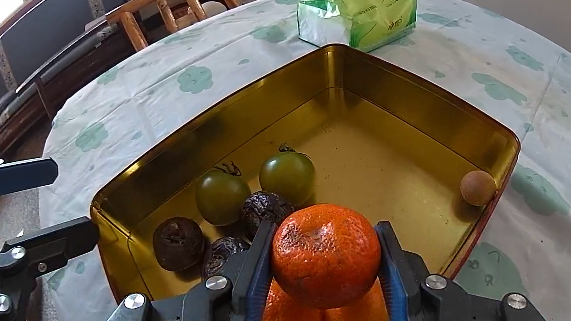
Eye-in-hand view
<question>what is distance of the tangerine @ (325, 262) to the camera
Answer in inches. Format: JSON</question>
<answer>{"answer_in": 3.5}</answer>
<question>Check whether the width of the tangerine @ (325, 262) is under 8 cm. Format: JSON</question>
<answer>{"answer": true}</answer>
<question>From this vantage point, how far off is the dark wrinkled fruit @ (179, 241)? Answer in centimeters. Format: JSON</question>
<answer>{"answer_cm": 15.1}</answer>
